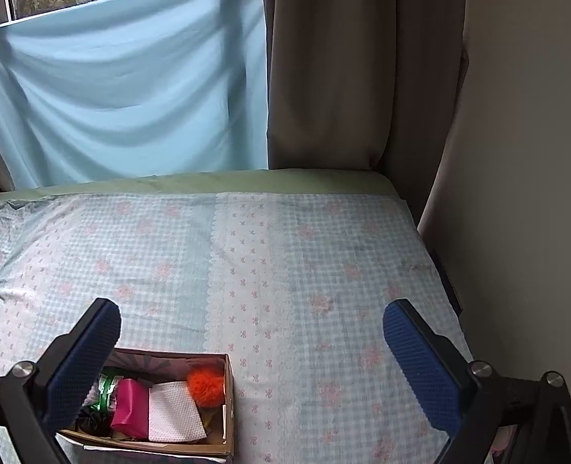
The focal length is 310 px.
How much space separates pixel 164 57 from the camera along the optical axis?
86.4cm

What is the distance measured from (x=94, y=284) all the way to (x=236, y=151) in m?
0.74

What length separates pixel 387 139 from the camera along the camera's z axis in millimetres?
913

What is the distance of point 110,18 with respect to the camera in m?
0.73

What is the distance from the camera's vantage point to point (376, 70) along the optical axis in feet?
2.41

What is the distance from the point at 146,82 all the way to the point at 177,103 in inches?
5.46

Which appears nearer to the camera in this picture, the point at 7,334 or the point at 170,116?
the point at 7,334

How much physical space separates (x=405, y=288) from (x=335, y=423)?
33.7 cm

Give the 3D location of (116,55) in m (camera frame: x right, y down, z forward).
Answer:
(-0.565, -0.603, 0.824)

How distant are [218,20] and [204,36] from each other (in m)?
0.07

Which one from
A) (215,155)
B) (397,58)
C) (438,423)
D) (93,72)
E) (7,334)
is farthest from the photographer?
(215,155)

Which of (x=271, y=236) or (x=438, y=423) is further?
(x=271, y=236)

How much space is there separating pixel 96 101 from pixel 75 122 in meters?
0.14

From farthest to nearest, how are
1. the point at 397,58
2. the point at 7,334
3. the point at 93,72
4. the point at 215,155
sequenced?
the point at 215,155
the point at 93,72
the point at 397,58
the point at 7,334

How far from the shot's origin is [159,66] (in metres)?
0.88

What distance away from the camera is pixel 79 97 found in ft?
2.94

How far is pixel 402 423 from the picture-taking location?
1.480ft

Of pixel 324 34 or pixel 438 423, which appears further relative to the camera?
pixel 324 34

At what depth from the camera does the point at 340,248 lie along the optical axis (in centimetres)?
74.6

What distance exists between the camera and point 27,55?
718mm

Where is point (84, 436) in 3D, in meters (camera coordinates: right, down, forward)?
(-0.290, 0.320, 0.321)

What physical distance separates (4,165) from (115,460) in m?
1.25

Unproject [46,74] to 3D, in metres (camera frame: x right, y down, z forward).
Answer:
(-0.884, -0.587, 0.796)
